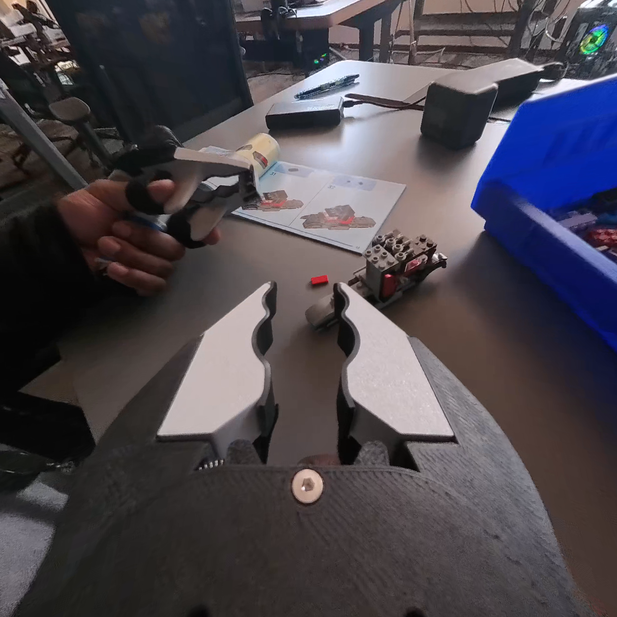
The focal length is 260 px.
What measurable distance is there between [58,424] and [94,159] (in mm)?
3475

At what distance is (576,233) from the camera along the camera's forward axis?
0.758 feet

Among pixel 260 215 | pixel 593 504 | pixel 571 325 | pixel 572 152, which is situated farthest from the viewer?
pixel 260 215

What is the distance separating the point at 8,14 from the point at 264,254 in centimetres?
424.6

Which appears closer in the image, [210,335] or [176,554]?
[176,554]

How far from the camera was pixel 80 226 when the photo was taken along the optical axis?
21.6cm

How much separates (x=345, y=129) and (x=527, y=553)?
1.645 ft

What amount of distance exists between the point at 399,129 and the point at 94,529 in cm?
49.9

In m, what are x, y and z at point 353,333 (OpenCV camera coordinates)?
(0.017, 0.009, 0.097)

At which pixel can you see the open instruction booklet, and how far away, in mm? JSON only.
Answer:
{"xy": [334, 207], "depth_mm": 309}

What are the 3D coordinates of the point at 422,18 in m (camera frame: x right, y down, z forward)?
(1.116, -2.845, 2.536)

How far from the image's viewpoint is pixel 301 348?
0.213m

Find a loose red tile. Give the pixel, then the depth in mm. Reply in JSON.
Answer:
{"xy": [319, 280], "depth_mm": 246}

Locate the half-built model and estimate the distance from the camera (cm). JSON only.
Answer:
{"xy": [394, 270], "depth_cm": 18.8}

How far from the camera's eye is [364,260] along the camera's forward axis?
25.7cm

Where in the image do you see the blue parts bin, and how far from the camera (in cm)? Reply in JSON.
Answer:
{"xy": [540, 187], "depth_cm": 23.2}

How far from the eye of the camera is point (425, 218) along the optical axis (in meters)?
0.278

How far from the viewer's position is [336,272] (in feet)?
0.831

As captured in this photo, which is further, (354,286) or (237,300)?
(237,300)

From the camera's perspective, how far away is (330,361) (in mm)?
203

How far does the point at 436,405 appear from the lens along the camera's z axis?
72 millimetres

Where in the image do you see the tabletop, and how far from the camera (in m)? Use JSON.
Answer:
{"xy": [476, 347], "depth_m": 0.193}
